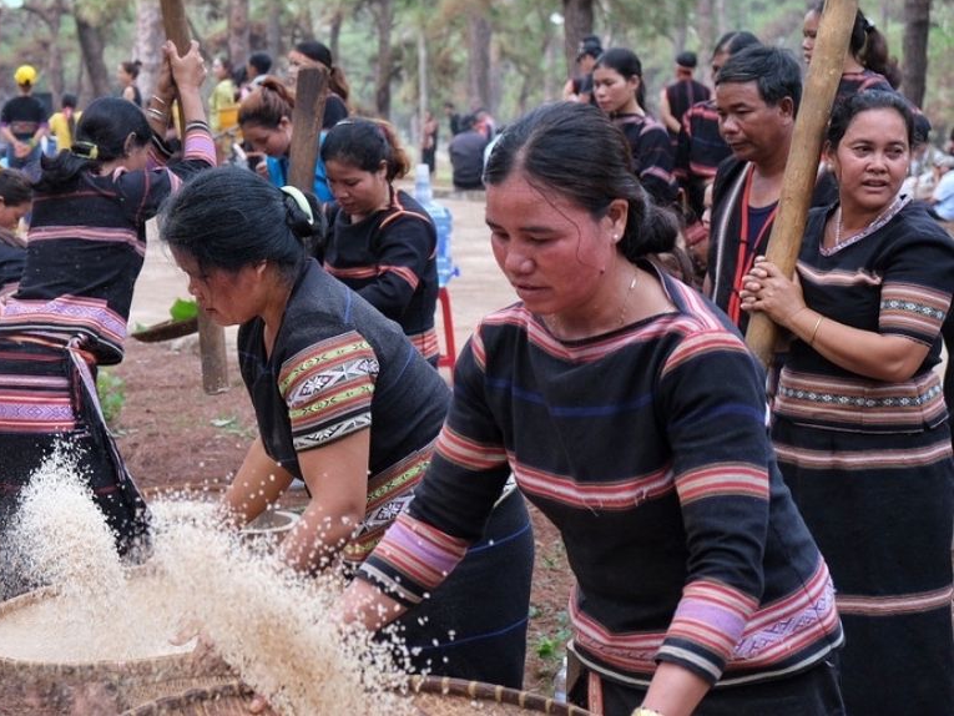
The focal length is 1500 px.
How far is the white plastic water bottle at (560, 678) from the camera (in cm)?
375.4
